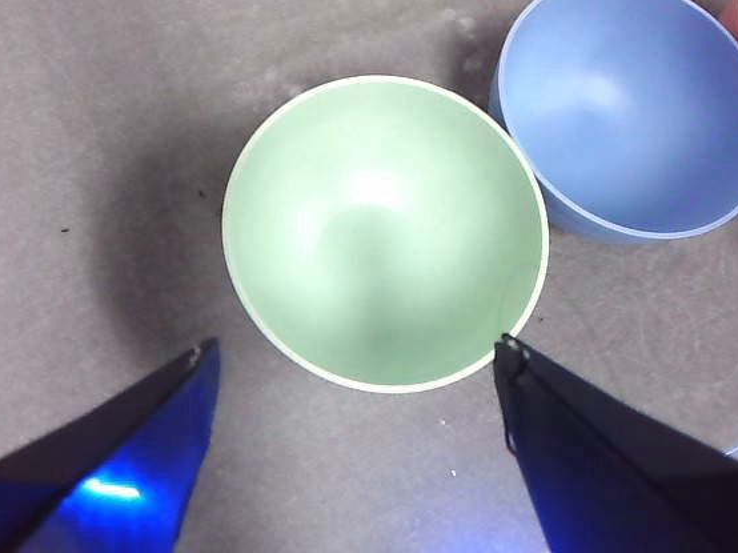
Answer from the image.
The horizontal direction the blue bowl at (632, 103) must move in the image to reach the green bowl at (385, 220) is left.
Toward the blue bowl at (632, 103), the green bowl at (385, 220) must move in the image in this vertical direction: up.
